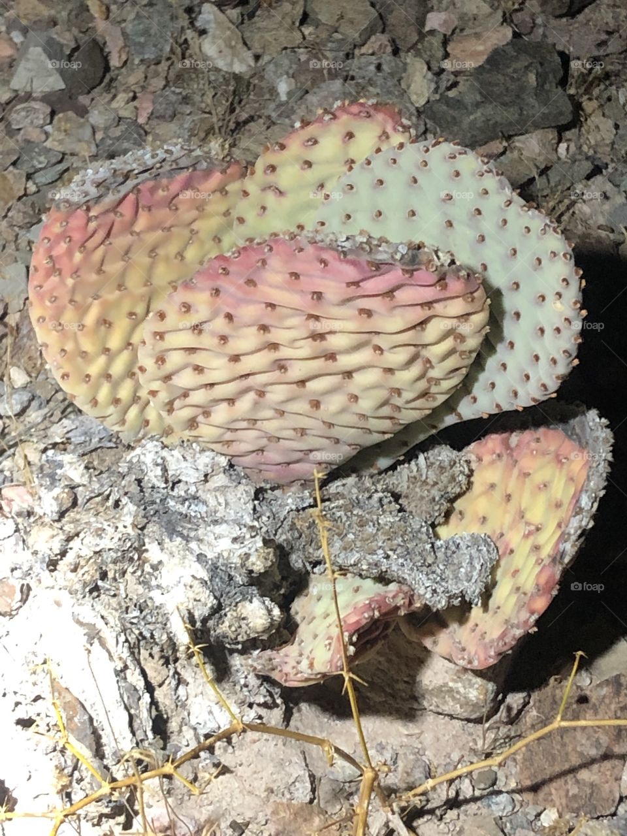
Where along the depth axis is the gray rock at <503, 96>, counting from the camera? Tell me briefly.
Depth: 56.0 cm.
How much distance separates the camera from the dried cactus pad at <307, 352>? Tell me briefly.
Roughly 35.1 cm from the viewpoint.
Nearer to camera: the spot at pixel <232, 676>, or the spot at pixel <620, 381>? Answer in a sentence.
The spot at pixel <232, 676> is closest.
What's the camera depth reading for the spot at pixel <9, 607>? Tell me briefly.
Around 41.7 cm.
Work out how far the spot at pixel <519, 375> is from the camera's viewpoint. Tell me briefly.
Estimated at 38.4 cm.
